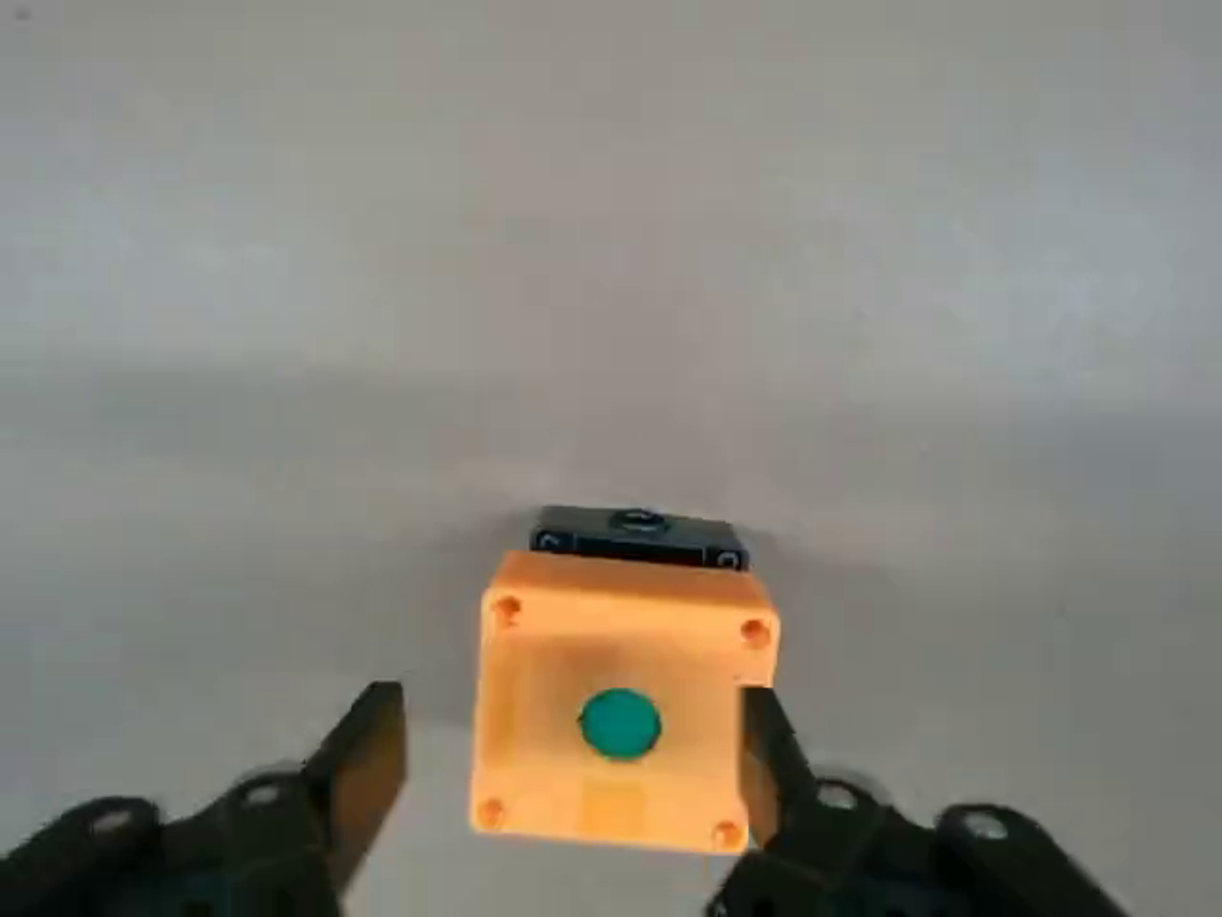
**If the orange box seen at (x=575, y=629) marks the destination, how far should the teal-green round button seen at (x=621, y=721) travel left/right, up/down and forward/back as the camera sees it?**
1.2 cm left; 2.5 cm up; 0.3 cm back

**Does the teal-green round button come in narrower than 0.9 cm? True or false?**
false

